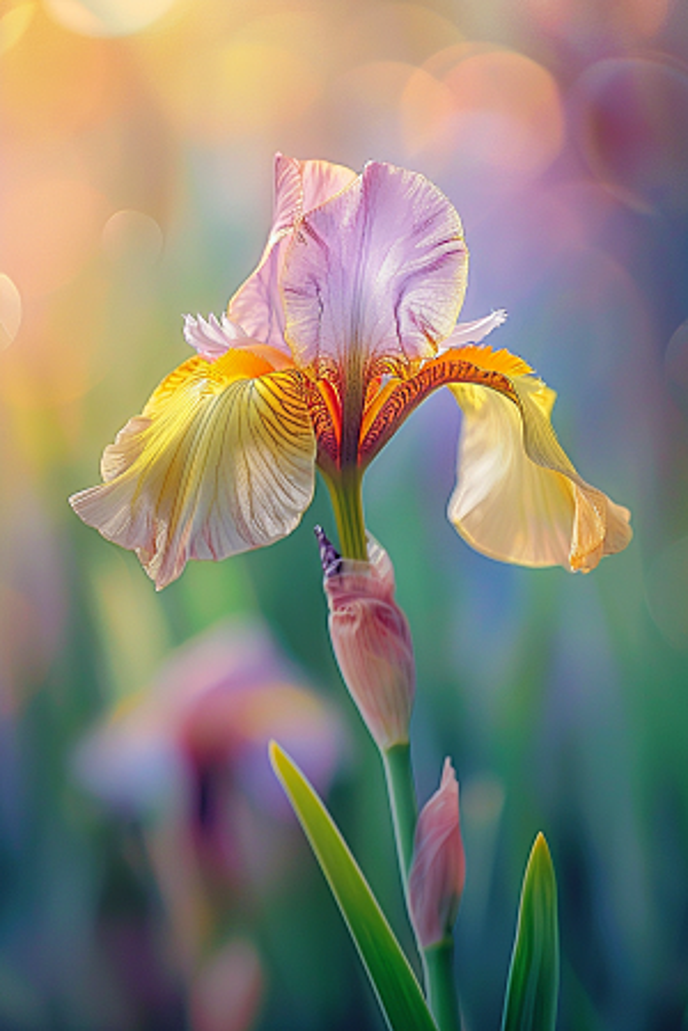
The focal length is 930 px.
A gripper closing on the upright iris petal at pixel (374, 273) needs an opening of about thirty-five millimetres.
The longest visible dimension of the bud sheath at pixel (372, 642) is forty-five millimetres.
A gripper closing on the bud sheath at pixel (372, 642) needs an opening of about sixteen millimetres.
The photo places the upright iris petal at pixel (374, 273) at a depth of one hundred eighty-one millimetres.
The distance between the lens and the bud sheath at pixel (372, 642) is one hundred eighty-nine millimetres.
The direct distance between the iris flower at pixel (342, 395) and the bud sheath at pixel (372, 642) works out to fifty-one millimetres.
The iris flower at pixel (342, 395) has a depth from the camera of one hundred ninety-one millimetres.
